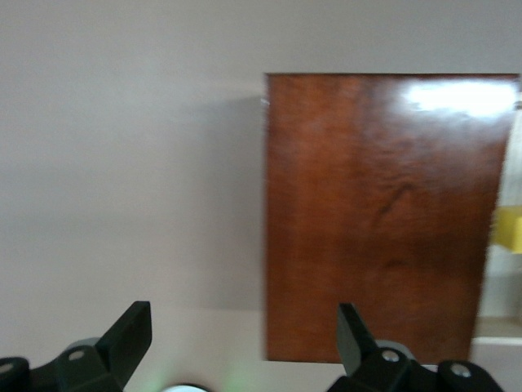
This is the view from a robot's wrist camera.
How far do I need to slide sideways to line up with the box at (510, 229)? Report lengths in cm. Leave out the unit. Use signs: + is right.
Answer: +33.3
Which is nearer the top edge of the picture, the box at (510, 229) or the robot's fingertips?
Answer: the box at (510, 229)
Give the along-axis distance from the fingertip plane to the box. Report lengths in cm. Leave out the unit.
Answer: 24.7
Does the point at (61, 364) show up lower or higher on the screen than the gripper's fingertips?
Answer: lower
